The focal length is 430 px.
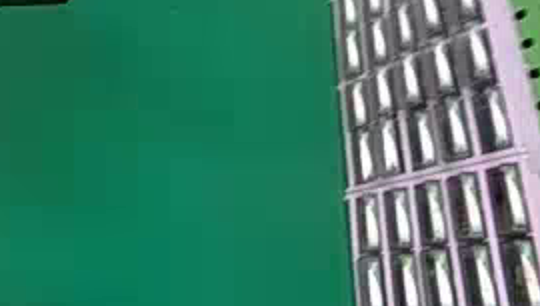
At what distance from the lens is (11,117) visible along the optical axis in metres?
0.30

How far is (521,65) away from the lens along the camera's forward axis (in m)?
0.58

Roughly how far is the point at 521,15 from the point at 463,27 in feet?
0.69

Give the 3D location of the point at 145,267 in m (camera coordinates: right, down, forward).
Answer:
(-0.100, 0.092, 0.345)

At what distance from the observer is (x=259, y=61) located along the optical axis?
0.52 metres

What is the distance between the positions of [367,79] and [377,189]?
0.16 meters

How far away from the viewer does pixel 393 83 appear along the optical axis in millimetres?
562

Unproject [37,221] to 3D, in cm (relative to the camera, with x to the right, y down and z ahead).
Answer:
(-15.9, 4.7, 29.5)

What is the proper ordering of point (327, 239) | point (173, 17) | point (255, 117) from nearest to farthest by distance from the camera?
point (173, 17) → point (255, 117) → point (327, 239)

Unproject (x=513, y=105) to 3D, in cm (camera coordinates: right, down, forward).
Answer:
(27.4, -5.4, 48.2)

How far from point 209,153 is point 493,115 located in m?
0.31

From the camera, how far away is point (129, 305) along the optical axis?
32.7 cm

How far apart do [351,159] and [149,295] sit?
1.127 feet

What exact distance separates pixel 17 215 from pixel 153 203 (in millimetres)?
105

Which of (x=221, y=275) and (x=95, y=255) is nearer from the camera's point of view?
(x=95, y=255)

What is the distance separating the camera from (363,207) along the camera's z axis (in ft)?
1.84

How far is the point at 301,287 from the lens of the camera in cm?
47.7

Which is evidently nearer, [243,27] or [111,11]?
[111,11]

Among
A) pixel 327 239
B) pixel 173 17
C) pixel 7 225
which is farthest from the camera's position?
pixel 327 239

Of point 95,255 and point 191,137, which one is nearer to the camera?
point 95,255

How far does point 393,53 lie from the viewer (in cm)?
57.7

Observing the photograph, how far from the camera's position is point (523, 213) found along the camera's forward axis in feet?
1.39

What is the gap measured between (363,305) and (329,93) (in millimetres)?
291
